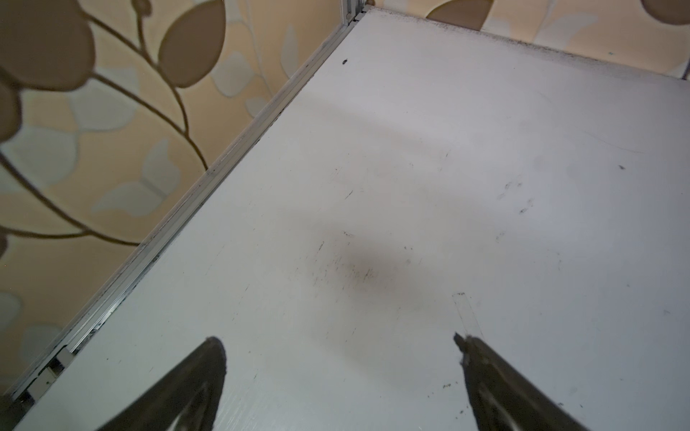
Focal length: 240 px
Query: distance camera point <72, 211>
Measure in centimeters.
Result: Roughly 24.0 centimeters.
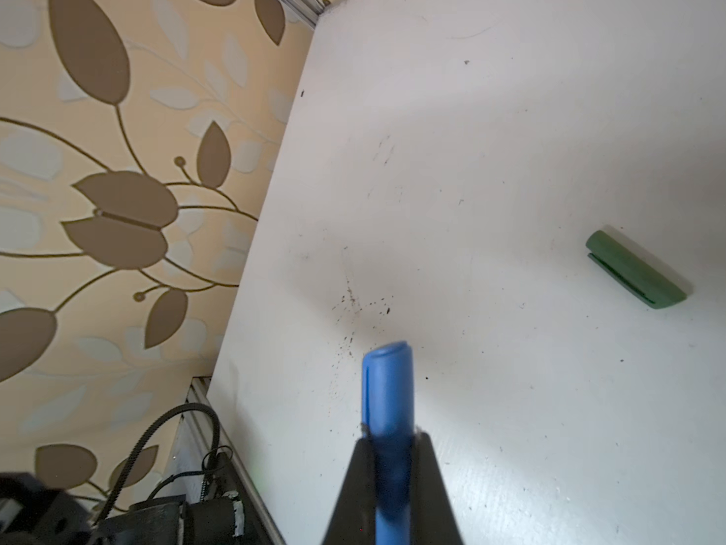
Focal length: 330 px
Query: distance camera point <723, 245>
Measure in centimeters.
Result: Roughly 16.3 centimeters.
